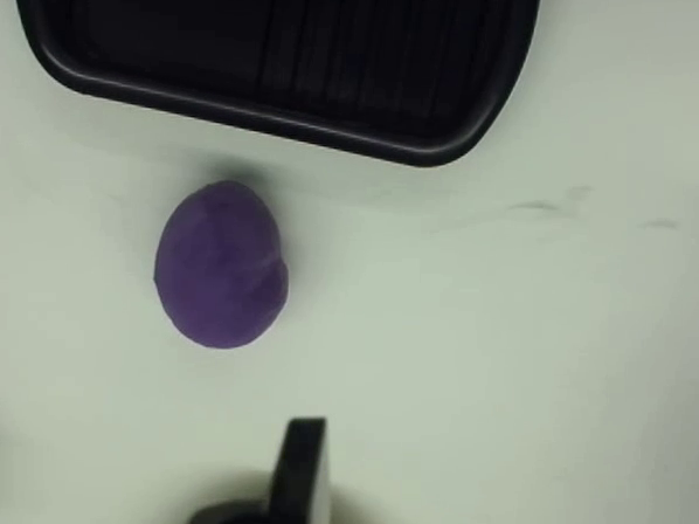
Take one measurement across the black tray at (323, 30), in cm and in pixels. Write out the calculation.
Real span ≈ 25.6 cm
Opposite edges: (30, 42), (528, 42)
Apparent span = 528 - 30 = 498 px
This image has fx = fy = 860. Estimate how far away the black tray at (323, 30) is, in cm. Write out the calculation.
Depth = focal length · real span / apparent span = 860 · 25.6 / 498 = 44.2 cm
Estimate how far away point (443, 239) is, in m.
0.49
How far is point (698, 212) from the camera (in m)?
0.48
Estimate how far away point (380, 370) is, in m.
0.51
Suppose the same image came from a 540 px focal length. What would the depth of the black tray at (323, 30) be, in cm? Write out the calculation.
Depth = focal length · real span / apparent span = 540 · 25.6 / 498 = 27.8 cm
